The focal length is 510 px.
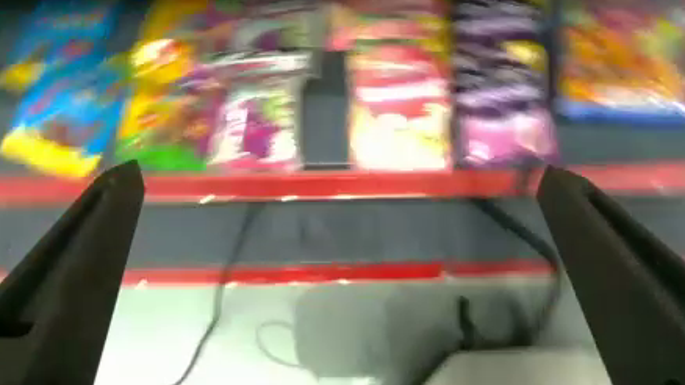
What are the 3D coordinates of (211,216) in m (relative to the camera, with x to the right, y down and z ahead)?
(-0.253, 0.048, 0.973)

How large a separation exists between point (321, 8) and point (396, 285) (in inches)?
23.20

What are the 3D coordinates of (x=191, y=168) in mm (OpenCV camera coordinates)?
(-180, -28, 597)

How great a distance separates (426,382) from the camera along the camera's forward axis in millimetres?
826

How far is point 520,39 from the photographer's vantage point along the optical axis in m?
0.662

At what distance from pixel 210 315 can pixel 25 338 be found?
39.29 inches

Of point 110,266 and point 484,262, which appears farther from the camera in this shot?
point 484,262

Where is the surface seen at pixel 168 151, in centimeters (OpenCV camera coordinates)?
(-20.5, -4.8, 58.9)

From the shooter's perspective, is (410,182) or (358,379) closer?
(410,182)

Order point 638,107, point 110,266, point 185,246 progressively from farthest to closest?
point 185,246 > point 638,107 > point 110,266

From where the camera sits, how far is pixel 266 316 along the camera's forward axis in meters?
1.025

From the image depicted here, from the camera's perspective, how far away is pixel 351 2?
0.672 metres

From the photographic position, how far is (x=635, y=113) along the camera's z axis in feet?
2.067

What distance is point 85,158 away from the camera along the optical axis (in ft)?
1.939

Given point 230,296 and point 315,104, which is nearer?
point 315,104

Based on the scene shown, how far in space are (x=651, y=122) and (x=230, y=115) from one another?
0.503 meters

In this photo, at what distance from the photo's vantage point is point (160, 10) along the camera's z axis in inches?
25.68

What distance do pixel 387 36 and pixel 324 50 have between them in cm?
8.2

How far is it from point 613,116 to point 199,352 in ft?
2.703

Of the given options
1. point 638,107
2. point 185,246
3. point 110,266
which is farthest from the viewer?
point 185,246

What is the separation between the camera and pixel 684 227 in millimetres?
1045

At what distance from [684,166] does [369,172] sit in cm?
37.8

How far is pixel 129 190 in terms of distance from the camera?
113mm
